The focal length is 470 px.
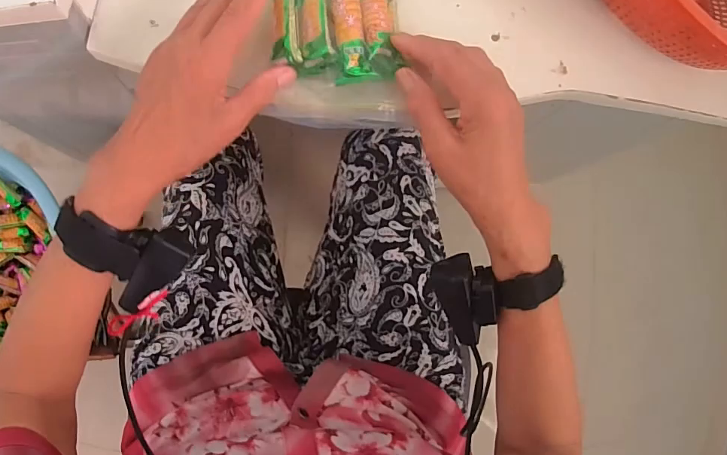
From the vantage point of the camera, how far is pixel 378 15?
12.80 inches

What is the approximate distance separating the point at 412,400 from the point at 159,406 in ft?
0.87

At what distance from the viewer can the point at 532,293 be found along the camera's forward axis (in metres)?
0.32

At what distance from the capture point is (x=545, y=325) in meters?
0.33

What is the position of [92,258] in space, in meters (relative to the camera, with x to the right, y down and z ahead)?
(-0.178, 0.024, 0.269)

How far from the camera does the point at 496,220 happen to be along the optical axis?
0.31m

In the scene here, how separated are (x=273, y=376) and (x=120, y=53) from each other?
1.113 ft

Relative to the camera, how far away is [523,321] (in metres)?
0.33

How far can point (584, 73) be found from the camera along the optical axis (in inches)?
15.63

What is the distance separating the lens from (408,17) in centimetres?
37.1

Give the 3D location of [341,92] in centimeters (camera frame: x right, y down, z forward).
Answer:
(-1.5, -9.7, 32.4)

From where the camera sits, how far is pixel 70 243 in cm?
26.2

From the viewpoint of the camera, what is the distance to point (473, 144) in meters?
0.30

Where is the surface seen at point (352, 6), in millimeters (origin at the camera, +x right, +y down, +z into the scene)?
(-6, -162, 315)

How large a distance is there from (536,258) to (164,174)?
0.26 metres

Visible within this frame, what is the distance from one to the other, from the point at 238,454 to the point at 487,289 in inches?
8.70
